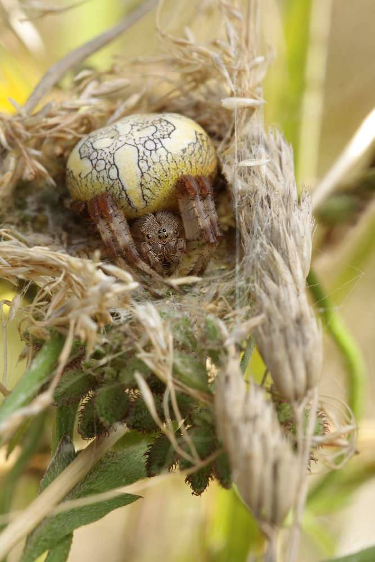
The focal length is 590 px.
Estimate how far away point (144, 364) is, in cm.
3.4
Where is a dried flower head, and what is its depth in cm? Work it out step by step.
Location: (278, 259)
Opposite edges: (253, 122), (298, 400)
Size in the image = sqrt((298 - 253)^2 + (400 - 122)^2) = 282 px
Real size ≈ 1.8 cm
Depth = focal length * real size / size in the image = 590 * 1.8 / 282 = 3.8 cm
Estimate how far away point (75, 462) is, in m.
0.036
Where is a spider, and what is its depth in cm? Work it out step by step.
Location: (148, 190)
Opposite edges: (117, 121), (181, 291)
Size in the image = sqrt((181 - 117)^2 + (291 - 121)^2) = 182 px
Real size ≈ 1.4 cm
Depth = focal length * real size / size in the image = 590 * 1.4 / 182 = 4.5 cm
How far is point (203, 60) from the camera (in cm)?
5.0
